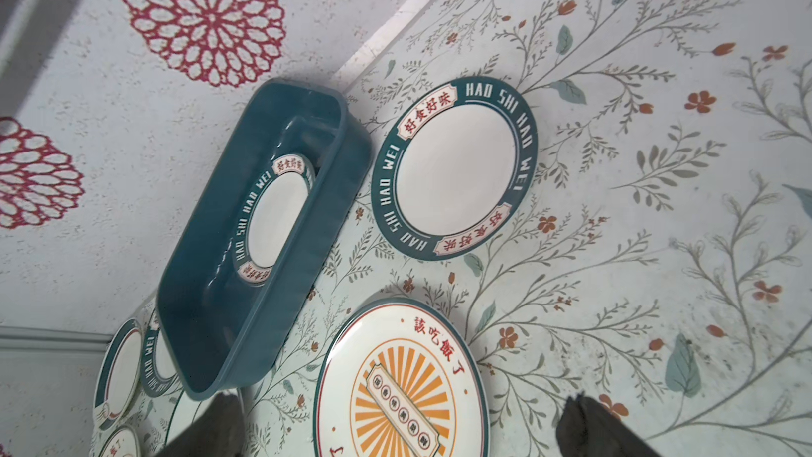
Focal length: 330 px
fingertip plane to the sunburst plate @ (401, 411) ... 128 mm
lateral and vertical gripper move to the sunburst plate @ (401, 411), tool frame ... left by 5 mm; down by 175 mm
